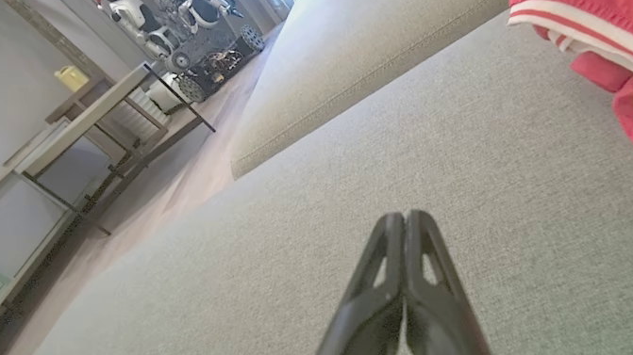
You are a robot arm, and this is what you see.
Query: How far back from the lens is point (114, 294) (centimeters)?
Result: The depth is 55 cm.
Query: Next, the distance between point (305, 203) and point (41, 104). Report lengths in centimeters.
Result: About 333 cm apart.
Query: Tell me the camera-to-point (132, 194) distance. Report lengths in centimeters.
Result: About 274 cm.
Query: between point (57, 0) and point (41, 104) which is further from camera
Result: point (57, 0)
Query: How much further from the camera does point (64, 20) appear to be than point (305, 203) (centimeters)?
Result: I'd say 336 cm.
